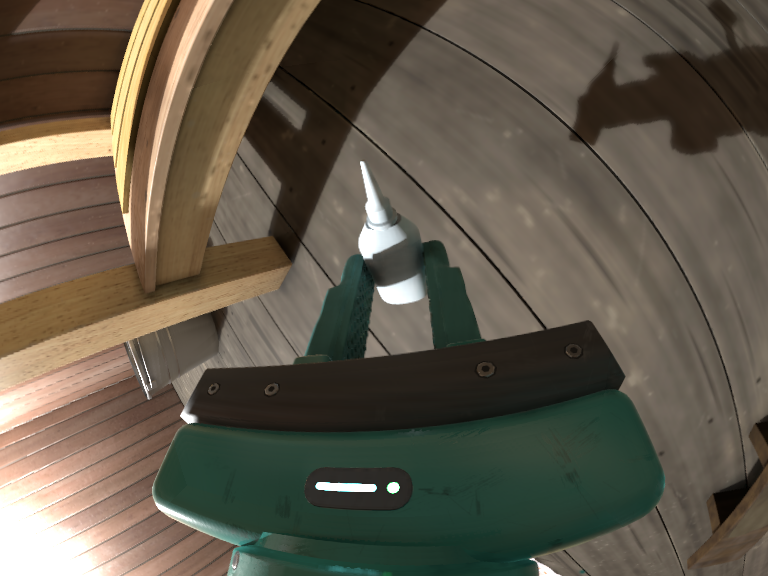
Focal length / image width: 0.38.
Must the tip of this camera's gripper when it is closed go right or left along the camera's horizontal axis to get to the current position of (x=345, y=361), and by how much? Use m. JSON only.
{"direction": "left", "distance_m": 0.016}

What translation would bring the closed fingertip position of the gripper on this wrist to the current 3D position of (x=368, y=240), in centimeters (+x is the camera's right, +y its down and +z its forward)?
(-1.4, -0.8, -2.5)

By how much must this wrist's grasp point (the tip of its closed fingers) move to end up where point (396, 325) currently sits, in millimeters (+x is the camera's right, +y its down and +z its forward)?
(10, 63, 234)

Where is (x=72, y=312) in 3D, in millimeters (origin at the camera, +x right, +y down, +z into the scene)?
(-347, 27, 190)

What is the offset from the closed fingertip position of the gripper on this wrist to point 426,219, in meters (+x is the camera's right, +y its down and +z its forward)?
(0.042, -0.066, 0.175)

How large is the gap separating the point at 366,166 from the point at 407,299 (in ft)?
0.267

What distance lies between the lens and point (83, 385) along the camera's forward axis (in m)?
0.907

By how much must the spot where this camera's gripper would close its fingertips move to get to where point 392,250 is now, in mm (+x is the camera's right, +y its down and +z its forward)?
(-3, -4, -24)

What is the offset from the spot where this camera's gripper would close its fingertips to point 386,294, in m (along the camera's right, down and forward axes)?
(-0.006, 0.016, 0.007)

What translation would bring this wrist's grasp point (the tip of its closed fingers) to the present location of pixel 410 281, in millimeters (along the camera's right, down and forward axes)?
(6, 9, -5)

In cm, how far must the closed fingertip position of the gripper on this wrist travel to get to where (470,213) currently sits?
18.2

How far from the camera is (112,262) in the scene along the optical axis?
27.56 inches

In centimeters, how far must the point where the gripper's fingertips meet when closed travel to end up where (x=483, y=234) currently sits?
18.0

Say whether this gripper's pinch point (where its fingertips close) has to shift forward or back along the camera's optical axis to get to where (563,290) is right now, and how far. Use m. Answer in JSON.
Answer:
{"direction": "forward", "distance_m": 0.110}

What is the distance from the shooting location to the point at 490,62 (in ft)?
0.770

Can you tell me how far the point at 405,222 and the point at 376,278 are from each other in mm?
36

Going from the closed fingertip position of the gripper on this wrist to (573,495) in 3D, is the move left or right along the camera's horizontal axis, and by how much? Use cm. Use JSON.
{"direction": "right", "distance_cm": 2.2}

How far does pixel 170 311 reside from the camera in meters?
0.312

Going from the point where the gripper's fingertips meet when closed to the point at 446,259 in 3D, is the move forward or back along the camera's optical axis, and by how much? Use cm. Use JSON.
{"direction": "back", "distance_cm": 2.6}

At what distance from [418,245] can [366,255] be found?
24 millimetres
